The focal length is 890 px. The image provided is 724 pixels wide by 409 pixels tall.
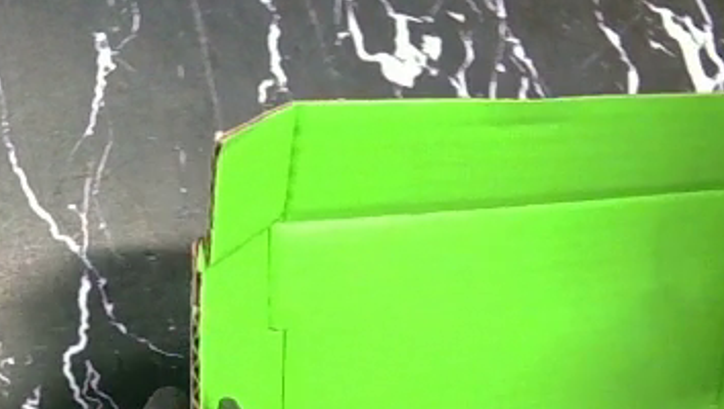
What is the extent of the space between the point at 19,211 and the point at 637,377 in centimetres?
15.1

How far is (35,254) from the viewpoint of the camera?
0.195 meters

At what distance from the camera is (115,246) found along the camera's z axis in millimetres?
206

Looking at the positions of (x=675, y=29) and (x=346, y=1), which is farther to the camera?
(x=675, y=29)

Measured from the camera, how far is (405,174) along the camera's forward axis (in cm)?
17.3

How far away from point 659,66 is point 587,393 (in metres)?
0.157

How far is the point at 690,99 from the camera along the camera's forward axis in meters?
0.205

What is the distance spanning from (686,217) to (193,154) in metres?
0.117

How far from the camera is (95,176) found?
0.682 ft

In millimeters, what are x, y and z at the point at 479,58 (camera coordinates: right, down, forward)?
(34, -44, 287)

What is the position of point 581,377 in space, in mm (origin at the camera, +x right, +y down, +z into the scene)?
(50, 40, 212)

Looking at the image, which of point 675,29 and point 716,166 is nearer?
point 716,166

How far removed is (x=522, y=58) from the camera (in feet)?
0.972

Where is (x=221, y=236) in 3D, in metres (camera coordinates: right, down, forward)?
(-0.024, 0.005, 0.149)

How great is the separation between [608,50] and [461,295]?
16.0cm

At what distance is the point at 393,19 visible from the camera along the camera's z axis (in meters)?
0.271

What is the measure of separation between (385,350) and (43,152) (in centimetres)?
9.2

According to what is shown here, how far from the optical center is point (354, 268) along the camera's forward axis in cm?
17.3

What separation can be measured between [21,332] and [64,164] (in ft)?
0.137

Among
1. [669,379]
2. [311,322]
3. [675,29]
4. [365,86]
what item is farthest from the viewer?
[675,29]

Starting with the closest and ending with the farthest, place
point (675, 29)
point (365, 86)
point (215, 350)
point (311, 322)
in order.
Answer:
point (215, 350) → point (311, 322) → point (365, 86) → point (675, 29)

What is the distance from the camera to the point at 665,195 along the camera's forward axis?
0.697ft

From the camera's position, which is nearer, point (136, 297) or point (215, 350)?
point (215, 350)
